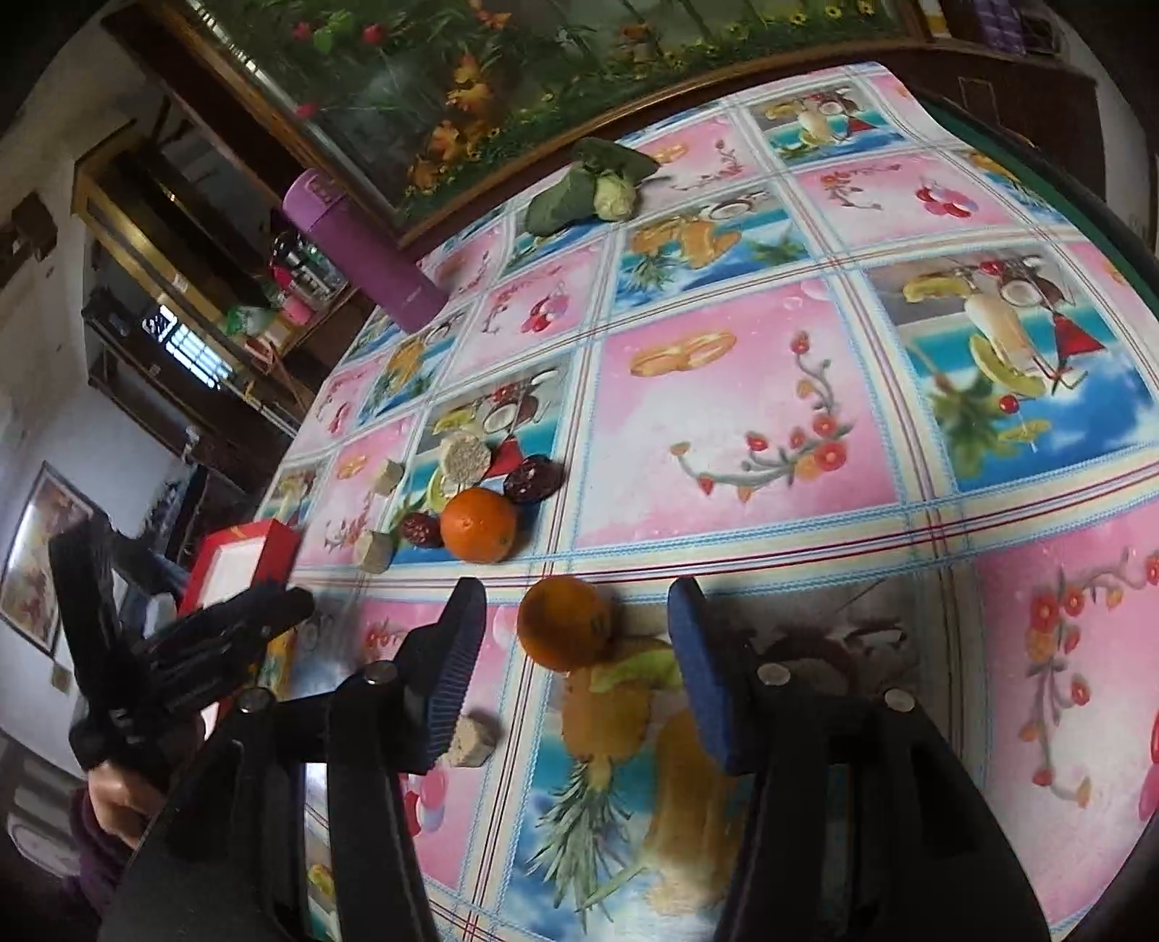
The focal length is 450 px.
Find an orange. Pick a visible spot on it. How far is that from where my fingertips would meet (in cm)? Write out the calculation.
Where the fingertips would meet: at (578, 600), depth ≈ 12.9 cm
Orange: at (477, 521), depth ≈ 17.5 cm
Ahead = object depth − fingertip depth = 17.5 − 12.9 = 4.6 cm
Right of the fingertips ≈ -4.0 cm
Down from the fingertips ≈ -1.9 cm
Total distance = √(ahead² + right² + down²) = √(4.6² + (-4.0)² + (-1.9)²) = 6.4 cm
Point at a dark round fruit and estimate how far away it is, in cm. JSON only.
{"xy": [537, 479], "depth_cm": 19.0}
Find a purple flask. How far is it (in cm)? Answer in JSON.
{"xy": [316, 204], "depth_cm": 31.7}
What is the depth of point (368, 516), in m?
0.287
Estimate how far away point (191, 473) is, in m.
2.697
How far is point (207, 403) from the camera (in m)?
2.739
